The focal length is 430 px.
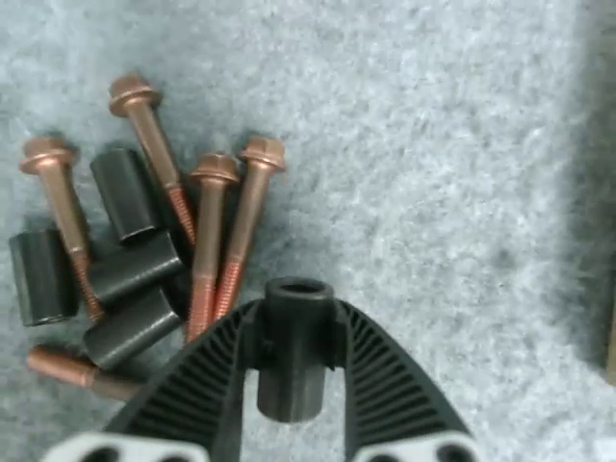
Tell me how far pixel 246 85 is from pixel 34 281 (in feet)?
0.357

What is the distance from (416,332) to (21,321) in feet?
0.502

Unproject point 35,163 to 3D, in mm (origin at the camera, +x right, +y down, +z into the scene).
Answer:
(-108, -26, 165)

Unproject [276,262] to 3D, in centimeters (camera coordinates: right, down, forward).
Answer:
(-1.6, 1.2, 16.7)

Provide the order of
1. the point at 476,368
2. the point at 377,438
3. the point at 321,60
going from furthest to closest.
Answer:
1. the point at 321,60
2. the point at 476,368
3. the point at 377,438

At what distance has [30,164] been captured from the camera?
6.49 inches

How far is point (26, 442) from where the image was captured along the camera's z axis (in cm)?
16.4

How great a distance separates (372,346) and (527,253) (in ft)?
0.289

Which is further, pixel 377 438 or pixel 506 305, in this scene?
pixel 506 305

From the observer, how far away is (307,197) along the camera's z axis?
0.170 metres

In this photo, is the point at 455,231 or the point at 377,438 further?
the point at 455,231

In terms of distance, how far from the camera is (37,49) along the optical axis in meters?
0.187

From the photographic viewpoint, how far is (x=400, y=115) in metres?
0.173

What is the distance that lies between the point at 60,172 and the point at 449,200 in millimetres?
149

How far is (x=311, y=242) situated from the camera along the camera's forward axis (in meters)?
0.167

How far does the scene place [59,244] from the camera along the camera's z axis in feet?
0.538

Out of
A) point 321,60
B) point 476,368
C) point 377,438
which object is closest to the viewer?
point 377,438

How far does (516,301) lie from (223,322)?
0.108m

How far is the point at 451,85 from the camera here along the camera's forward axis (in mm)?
174

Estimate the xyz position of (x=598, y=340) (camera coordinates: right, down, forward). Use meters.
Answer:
(0.101, 0.039, 0.157)

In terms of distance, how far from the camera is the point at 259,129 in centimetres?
17.5

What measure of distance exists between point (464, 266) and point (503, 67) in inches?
3.20

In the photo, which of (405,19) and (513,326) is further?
(405,19)
